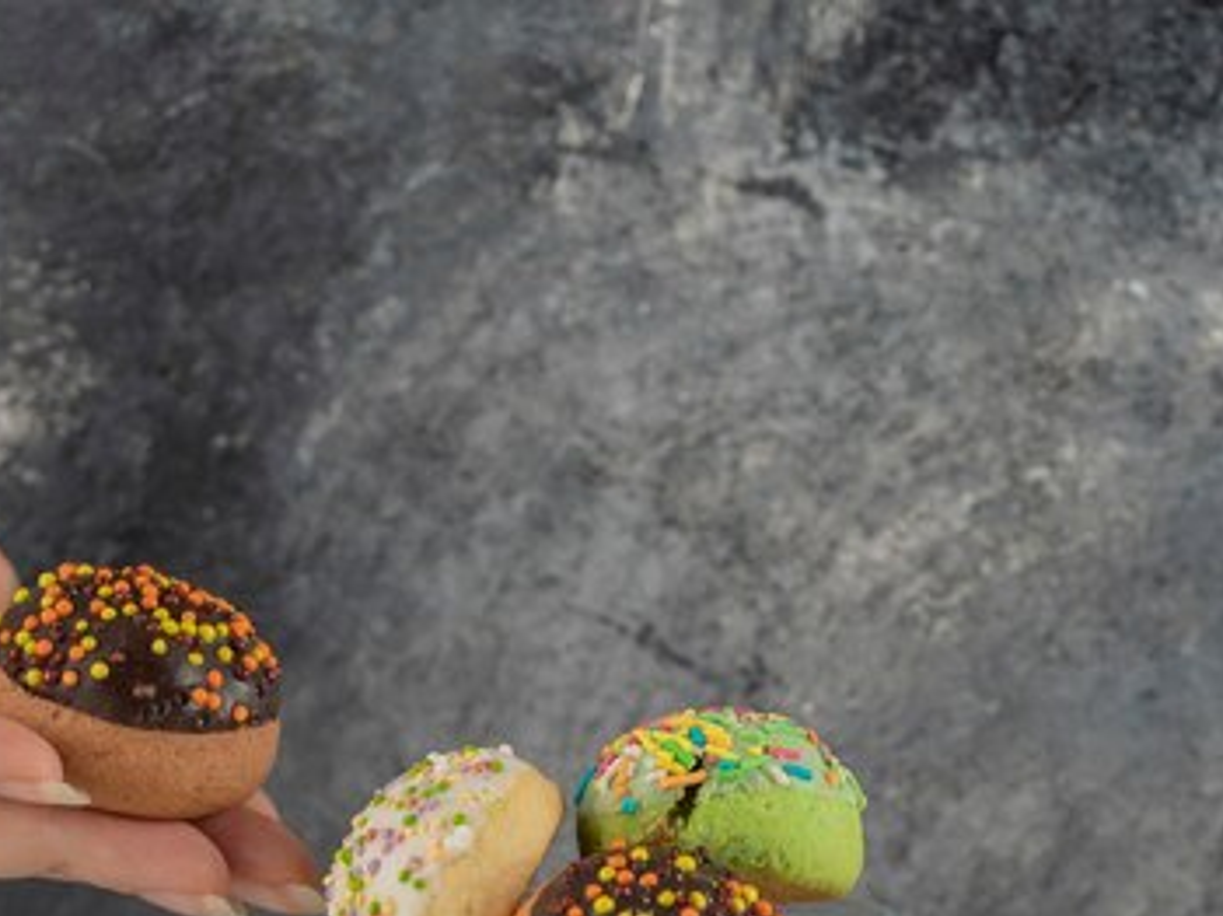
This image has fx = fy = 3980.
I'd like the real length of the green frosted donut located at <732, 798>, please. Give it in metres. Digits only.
0.043

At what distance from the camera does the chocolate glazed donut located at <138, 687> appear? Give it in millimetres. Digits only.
618

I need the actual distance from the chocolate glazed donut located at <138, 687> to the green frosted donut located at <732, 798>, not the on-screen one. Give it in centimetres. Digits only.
9.4

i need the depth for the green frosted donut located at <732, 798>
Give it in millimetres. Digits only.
623

